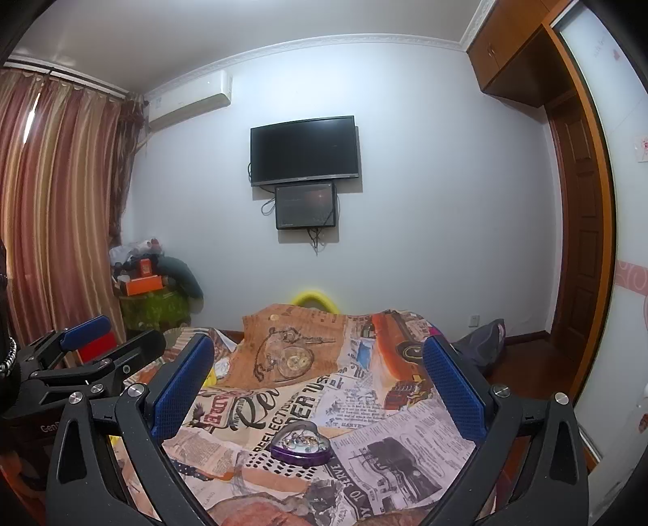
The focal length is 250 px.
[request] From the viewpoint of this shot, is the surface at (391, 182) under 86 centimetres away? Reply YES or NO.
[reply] NO.
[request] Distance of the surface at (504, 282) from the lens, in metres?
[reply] 1.511 metres.
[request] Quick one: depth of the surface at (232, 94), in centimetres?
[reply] 160.7 centimetres.
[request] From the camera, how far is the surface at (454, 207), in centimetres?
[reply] 150.0 centimetres.
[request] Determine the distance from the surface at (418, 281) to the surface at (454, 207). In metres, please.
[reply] 0.585 metres.
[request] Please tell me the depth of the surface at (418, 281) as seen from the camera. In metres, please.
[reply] 1.626 metres.
